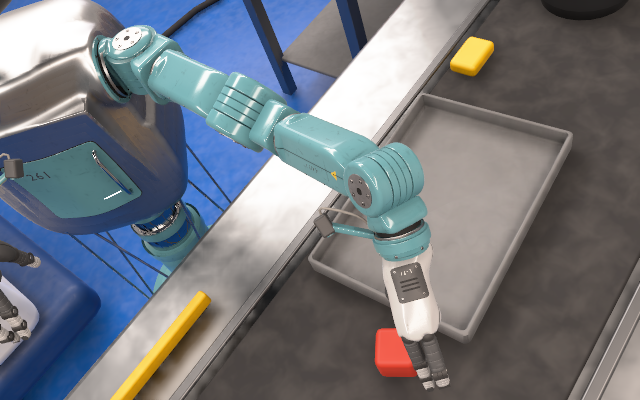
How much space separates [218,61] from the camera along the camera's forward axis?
2854mm

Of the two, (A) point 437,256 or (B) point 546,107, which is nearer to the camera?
(A) point 437,256

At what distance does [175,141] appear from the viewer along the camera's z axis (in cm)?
119.2

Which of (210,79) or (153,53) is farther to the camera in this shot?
(153,53)

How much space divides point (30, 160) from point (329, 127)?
25.82 inches

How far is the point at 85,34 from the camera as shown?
0.970 m

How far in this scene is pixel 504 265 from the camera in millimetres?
887

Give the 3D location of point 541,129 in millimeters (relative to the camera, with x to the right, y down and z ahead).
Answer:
(395, -126, 1020)

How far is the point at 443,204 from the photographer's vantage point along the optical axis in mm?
1014

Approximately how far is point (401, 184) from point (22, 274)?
1.893 m

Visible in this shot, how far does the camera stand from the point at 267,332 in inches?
38.29

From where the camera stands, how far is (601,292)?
2.832 ft

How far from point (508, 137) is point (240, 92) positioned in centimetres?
53.5

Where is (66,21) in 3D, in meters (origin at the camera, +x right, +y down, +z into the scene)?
(-0.440, -0.310, 0.992)

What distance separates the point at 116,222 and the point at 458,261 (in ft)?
2.410

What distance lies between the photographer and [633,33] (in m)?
1.131

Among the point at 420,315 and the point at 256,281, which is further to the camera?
the point at 256,281

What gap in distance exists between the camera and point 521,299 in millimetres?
889

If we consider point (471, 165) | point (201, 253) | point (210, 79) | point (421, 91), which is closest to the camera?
point (210, 79)

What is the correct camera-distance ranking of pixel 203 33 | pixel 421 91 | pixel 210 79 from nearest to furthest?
pixel 210 79
pixel 421 91
pixel 203 33

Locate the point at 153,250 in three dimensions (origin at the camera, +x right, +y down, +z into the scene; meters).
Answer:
(-0.442, 0.134, 1.518)

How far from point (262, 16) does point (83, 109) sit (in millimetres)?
1393

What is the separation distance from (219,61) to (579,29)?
2000 millimetres
